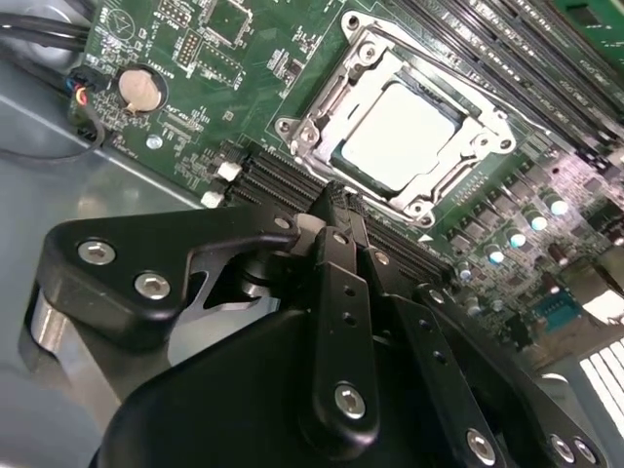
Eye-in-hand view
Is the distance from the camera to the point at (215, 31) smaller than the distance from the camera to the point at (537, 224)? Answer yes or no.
Yes.
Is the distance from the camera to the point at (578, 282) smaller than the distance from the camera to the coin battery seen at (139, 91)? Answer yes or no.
No.
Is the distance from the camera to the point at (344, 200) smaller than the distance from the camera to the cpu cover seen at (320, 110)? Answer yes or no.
Yes.
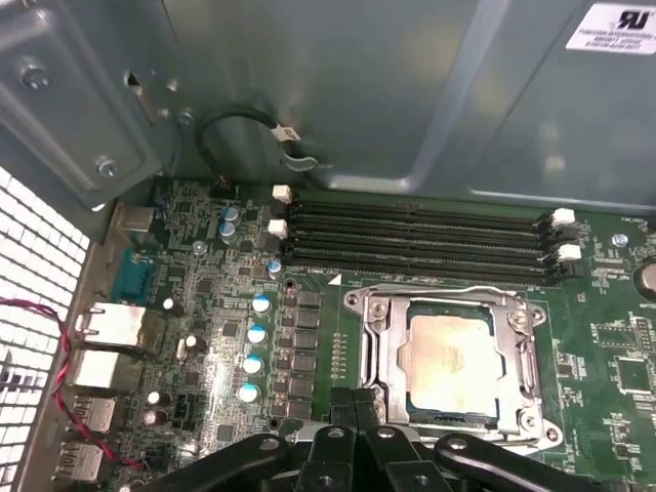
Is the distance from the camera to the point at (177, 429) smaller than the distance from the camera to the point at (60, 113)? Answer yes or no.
No.
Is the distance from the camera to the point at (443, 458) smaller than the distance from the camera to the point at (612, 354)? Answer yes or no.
Yes.
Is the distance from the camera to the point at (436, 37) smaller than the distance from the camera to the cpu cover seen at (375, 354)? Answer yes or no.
Yes.
